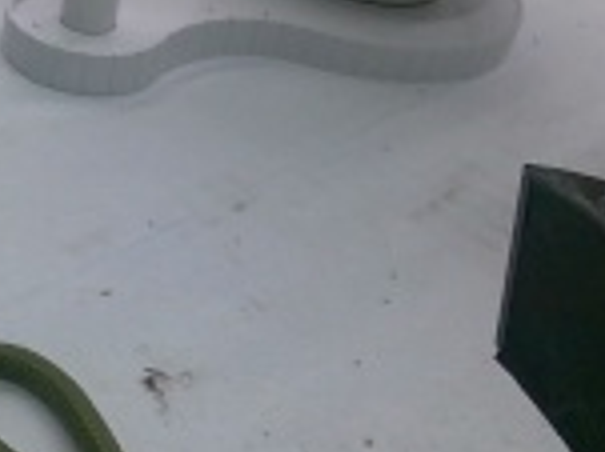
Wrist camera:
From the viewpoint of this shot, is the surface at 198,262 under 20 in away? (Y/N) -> Y.
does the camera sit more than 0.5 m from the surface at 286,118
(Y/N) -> N.
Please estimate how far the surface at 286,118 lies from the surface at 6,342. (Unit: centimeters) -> 15 cm.
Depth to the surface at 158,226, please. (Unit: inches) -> 10 in.
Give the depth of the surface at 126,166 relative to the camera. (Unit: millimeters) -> 261 mm.
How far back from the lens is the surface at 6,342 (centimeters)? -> 19 cm.
